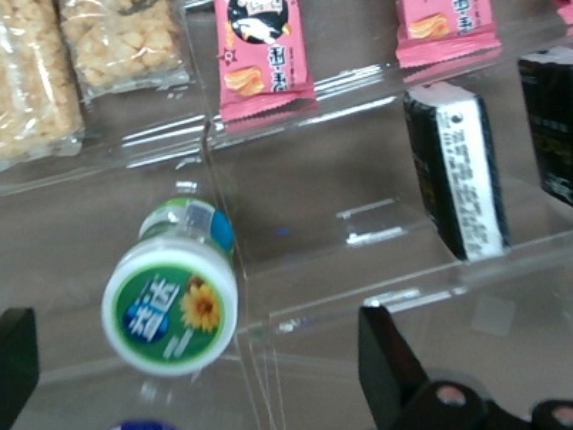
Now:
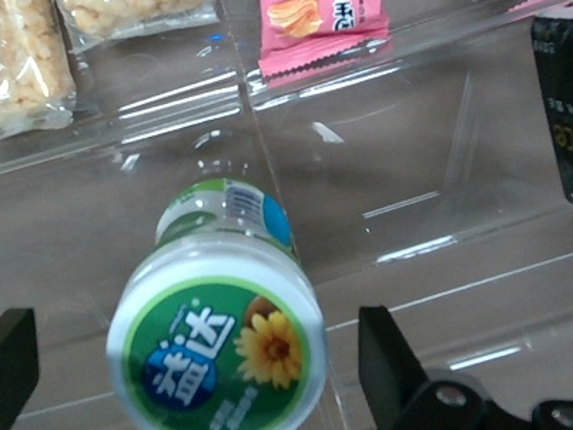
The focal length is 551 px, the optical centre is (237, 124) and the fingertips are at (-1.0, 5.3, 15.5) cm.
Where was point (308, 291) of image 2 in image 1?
[227, 272]
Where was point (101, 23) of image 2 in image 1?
[105, 80]
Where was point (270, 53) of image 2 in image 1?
[227, 105]
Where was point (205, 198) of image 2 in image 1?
[174, 211]
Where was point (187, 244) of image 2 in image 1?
[155, 242]
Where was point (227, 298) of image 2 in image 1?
[175, 275]
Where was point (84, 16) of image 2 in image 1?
[93, 74]
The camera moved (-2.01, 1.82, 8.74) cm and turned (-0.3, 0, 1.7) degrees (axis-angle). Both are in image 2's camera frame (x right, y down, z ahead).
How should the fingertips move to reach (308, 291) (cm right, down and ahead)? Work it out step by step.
In image 1: (227, 272)
Lens distortion: small
Without the rotation = (227, 272) rotated by (0.3, 0, -1.7) degrees = (231, 269)
Parallax in x = 231 - 308 = -77 px
Pixels from centre = 231 - 237 = -6 px
Depth = (focal length × move right - pixels from centre × move ahead) / parallax = (551 × (-2.01) - (-6) × 8.74) / (-77) = (-1107.51 - (-52.44)) / (-77) = -1055.07 / (-77) = 13.7 cm
Right of the camera = (x - centre x) × depth / focal length = (308 - 237) × 13.7 / 551 = 1.8 cm
Down from the camera = (y - centre y) × depth / focal length = (291 - 124) × 13.7 / 551 = 4.2 cm
From the fingertips = (right, down, depth) - fingertips = (1.8, 4.2, 13.7) - (-1.0, 5.3, 15.5) = (2.8, -1.1, -1.8) cm
Would closing now pinch that exact spot? maybe
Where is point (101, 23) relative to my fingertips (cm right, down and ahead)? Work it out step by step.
In image 1: (105, 80)
Lens distortion: small
Without the rotation = (105, 80) rotated by (0.3, 0, -1.7) degrees = (104, 81)
Parallax in y = 81 - 23 = 58 px
Pixels from centre = 81 - 124 = -43 px
Depth = (focal length × move down - pixels from centre × move ahead) / parallax = (551 × 1.82 - (-43) × 8.74) / 58 = (1002.82 - (-375.82)) / 58 = 1378.64 / 58 = 23.8 cm
Right of the camera = (x - centre x) × depth / focal length = (101 - 237) × 23.8 / 551 = -5.9 cm
Down from the camera = (y - centre y) × depth / focal length = (23 - 124) × 23.8 / 551 = -4.4 cm
From the fingertips = (right, down, depth) - fingertips = (-5.9, -4.4, 23.8) - (-1.0, 5.3, 15.5) = (-4.9, -9.7, 8.3) cm
Would closing now pinch that exact spot? no
